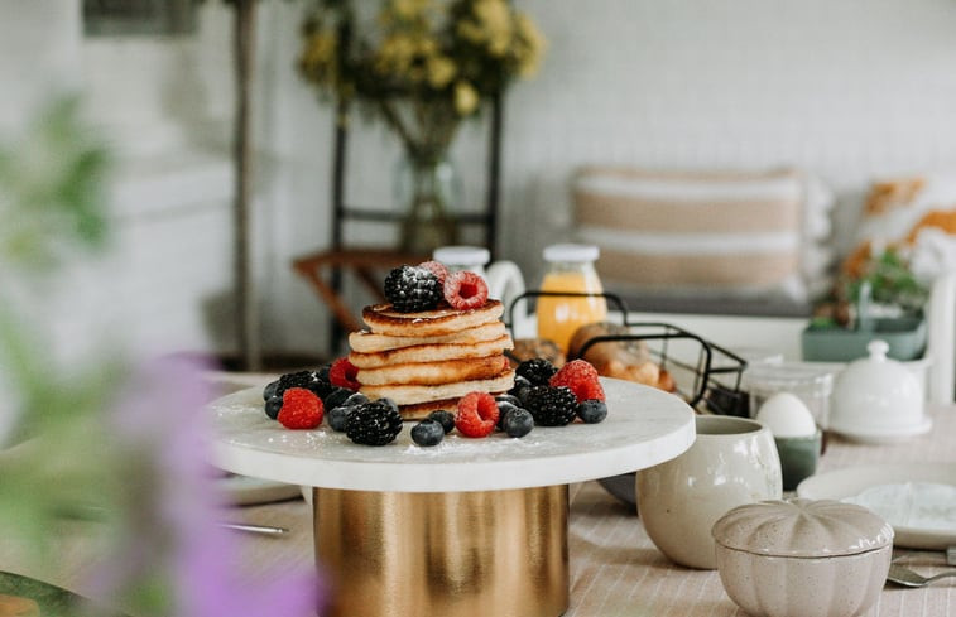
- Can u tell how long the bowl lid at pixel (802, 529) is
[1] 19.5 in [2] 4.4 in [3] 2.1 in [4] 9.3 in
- [2]
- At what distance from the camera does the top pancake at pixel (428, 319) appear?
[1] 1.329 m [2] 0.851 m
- [1]
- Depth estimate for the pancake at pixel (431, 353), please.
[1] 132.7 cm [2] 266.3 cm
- [1]
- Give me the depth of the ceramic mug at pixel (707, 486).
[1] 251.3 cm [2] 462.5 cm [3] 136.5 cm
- [3]
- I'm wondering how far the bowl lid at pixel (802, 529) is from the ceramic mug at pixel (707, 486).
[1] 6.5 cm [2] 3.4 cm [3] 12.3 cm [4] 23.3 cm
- [3]
